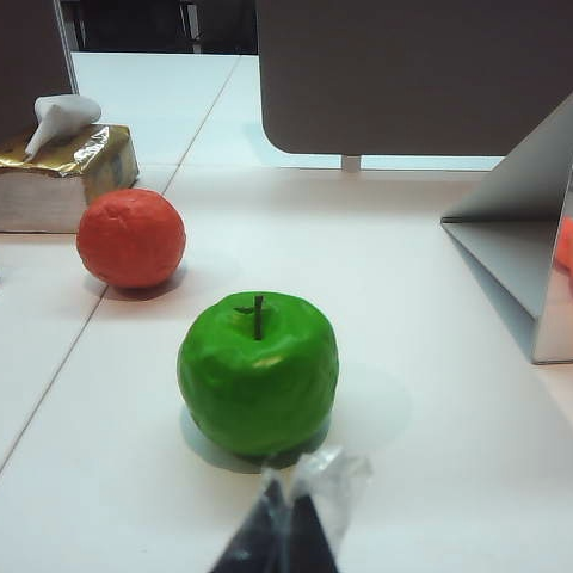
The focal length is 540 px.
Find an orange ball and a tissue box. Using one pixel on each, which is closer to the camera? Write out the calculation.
Orange ball: at (130, 238), depth ≈ 36.9 cm
Tissue box: at (43, 193), depth ≈ 46.1 cm
Comparison: 36.9 < 46.1
Answer: orange ball
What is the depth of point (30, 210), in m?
0.470
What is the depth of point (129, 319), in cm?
37.8
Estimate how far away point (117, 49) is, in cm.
296.5
